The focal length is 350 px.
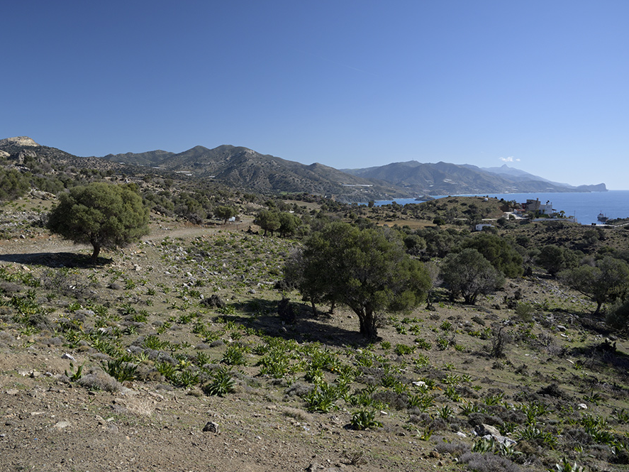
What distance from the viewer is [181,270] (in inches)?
965

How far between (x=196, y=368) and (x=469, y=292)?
2615cm

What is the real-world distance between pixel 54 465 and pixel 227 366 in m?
6.21

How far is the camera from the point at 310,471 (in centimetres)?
531

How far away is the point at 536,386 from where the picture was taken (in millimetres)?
13345

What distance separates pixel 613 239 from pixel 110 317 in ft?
301

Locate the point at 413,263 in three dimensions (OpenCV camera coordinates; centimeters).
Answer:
(524, 148, 1875)

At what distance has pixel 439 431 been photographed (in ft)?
26.1

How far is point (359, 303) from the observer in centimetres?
1692

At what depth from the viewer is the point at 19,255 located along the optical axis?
18.7 m

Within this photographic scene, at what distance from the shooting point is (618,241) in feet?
237

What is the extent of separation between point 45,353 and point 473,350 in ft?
56.3

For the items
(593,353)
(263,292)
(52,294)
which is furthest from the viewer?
(263,292)

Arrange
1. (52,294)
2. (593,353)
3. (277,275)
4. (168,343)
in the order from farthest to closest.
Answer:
(277,275) > (593,353) > (52,294) > (168,343)

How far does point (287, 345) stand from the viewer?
13.9m

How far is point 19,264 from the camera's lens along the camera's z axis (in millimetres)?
16454

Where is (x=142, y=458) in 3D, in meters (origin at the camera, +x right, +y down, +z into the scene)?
(-2.44, 3.15, 4.86)

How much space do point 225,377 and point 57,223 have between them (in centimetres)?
1687

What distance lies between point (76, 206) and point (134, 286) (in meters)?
5.68

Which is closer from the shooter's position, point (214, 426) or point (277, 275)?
point (214, 426)

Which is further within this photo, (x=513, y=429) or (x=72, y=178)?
(x=72, y=178)

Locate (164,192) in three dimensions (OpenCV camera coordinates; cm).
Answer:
(-2928, -836, 6690)

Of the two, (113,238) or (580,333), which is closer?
(113,238)
